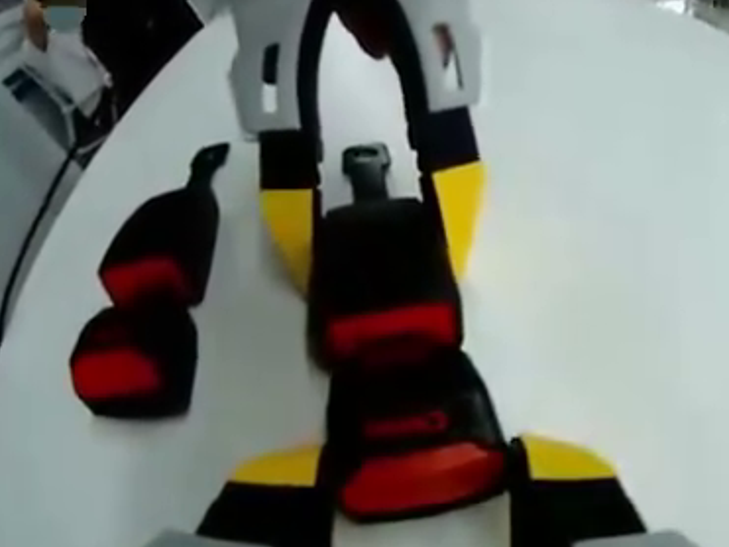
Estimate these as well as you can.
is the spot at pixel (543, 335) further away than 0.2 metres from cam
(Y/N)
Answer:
N
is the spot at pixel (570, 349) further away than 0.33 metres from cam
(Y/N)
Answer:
N
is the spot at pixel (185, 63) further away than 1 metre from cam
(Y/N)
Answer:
N
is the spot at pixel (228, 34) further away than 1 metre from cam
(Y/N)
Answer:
N
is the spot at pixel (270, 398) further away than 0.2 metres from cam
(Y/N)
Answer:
N
